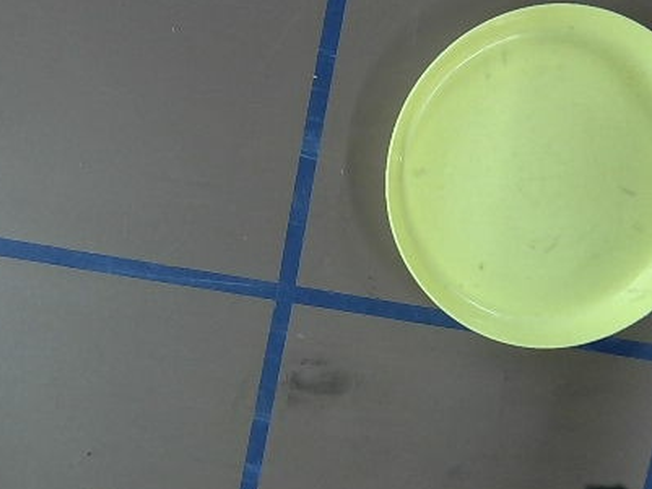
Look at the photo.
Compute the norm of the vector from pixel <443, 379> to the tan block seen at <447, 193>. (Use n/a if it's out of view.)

n/a

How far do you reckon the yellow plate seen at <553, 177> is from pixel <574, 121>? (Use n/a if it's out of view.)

distance from the yellow plate seen at <553, 177> to pixel <574, 121> is roughly 0.033 metres

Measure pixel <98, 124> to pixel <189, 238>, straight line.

The real-world distance between pixel <98, 124> and pixel <189, 238> is approximately 0.078 metres.

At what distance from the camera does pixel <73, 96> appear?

The camera depth at pixel <73, 96> is 0.393 metres.

